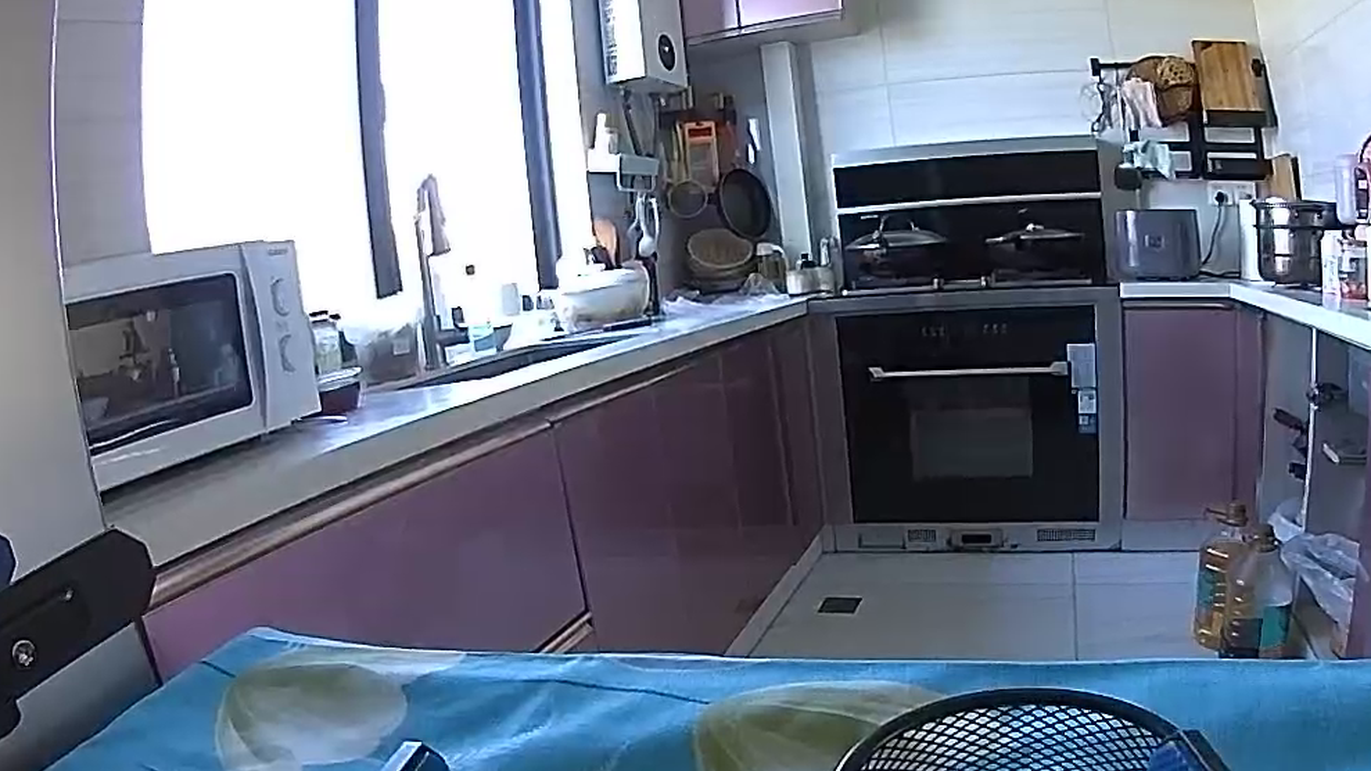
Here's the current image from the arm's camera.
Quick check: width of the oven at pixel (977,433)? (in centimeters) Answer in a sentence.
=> The estimated width of the oven at pixel (977,433) is 81.8 centimeters.
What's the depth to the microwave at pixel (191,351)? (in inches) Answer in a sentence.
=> Relative to the camera, the microwave at pixel (191,351) sits at a depth of 31.1 inches.
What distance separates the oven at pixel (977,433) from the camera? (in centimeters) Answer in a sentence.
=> The camera is separated from the oven at pixel (977,433) by 241.5 centimeters.
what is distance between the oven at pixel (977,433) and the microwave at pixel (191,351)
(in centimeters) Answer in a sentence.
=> Between the oven at pixel (977,433) and the microwave at pixel (191,351), the distance is 203.7 centimeters.
